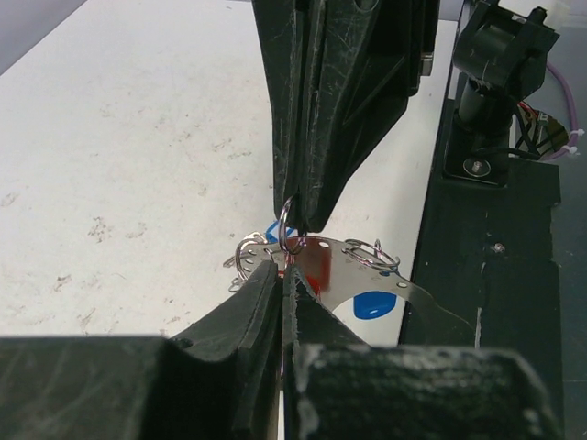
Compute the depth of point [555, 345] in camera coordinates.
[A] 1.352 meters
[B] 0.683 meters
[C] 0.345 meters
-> [C]
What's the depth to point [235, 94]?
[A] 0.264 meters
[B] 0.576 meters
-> [B]
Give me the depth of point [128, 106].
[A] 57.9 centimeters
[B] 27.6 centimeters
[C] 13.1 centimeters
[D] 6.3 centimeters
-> [A]
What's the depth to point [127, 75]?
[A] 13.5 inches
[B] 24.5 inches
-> [B]
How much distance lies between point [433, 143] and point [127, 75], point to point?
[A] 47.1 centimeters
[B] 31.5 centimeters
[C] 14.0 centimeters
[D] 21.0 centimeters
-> [A]
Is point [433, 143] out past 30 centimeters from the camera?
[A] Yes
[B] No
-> [A]
